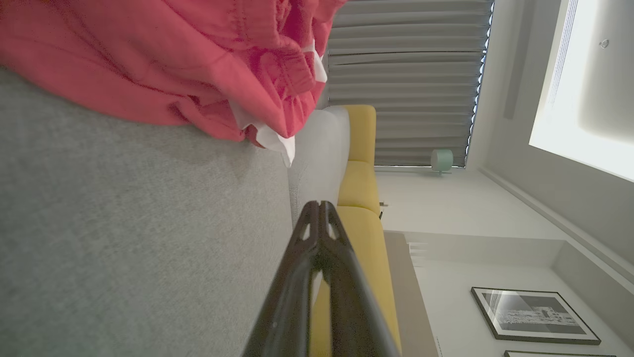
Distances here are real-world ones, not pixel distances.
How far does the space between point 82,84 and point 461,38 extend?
13.094 ft

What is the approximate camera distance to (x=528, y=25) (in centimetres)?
265.7

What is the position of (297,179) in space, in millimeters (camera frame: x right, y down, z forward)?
(-52, -30, 650)

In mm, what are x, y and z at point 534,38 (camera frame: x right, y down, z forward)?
(2415, -1704, 2553)

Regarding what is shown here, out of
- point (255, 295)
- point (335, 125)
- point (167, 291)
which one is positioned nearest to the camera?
point (167, 291)

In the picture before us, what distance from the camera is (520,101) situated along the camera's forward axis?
109.49 inches

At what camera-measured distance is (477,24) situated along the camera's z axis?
2925 mm

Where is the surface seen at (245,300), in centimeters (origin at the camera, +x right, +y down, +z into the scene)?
(-6.8, 10.4, 22.9)

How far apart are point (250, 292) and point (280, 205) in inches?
5.02

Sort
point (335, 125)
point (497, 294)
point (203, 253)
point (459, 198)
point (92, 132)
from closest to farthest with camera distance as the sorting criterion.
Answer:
point (92, 132)
point (203, 253)
point (335, 125)
point (497, 294)
point (459, 198)

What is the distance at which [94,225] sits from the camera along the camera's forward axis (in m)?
0.10

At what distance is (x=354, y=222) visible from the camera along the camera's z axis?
5.199 ft

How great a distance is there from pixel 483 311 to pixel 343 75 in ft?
10.16

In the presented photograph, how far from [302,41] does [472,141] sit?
13.287 feet

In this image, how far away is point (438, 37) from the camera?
3.04m

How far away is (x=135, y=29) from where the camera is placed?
78 mm

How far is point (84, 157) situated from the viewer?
9.5cm

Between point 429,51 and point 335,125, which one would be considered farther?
point 429,51

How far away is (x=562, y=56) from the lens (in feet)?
7.22

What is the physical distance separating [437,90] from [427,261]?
2.44 metres

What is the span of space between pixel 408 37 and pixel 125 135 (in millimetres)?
3786

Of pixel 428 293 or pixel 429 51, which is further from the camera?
pixel 429 51

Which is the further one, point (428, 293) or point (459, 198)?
point (459, 198)
